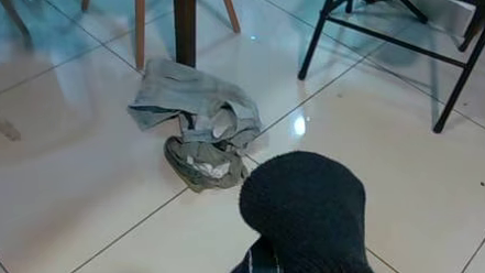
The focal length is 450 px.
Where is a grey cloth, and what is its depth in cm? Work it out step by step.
Position in the image: (220, 120)
Edge pixels: (131, 104), (243, 149)
Span in pixels = sqrt((243 - 131)^2 + (149 - 104)^2) = 121 px
True span: about 30.7 cm
Distance from the camera = focal length * true span / span in pixels = 450 * 30.7 / 121 = 114.2 cm
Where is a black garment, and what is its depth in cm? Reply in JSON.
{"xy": [302, 200], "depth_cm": 9.4}
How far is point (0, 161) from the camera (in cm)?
103.3
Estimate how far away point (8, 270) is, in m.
0.88
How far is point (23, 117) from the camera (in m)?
1.12
